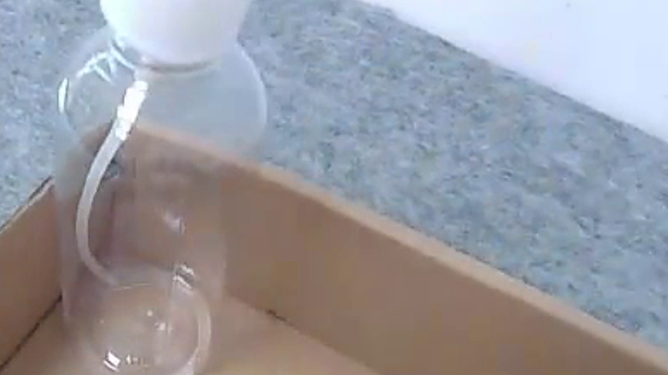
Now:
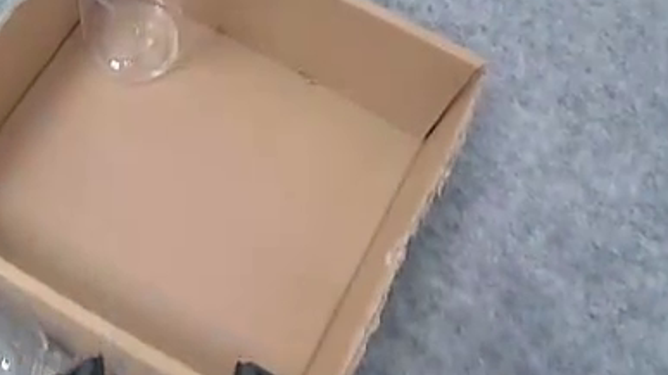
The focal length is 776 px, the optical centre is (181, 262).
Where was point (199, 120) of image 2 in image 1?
out of view
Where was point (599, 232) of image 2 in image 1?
out of view
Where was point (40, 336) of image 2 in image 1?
out of view
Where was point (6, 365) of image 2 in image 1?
out of view
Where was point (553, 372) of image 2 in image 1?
out of view
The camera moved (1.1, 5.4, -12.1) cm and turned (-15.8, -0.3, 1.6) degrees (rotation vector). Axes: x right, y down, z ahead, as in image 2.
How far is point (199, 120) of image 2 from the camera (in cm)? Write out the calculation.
Match in image 1: out of view, so can't triangulate
Depth ≈ 33.4 cm
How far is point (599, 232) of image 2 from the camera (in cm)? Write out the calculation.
Match in image 1: out of view, so can't triangulate
Depth ≈ 32.5 cm
